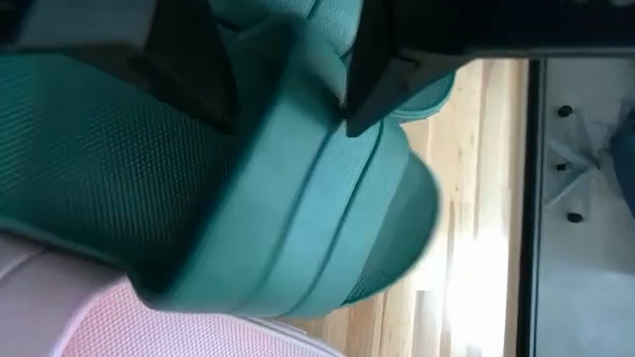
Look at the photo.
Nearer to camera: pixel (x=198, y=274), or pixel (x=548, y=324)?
Pixel (x=198, y=274).
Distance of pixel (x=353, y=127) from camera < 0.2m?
Yes.
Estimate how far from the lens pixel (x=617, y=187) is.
Approximately 1.41m.
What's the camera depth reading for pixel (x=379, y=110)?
Approximately 0.08m.
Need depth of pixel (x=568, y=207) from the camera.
Approximately 1.90m.
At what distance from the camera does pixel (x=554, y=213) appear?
Approximately 1.85m.
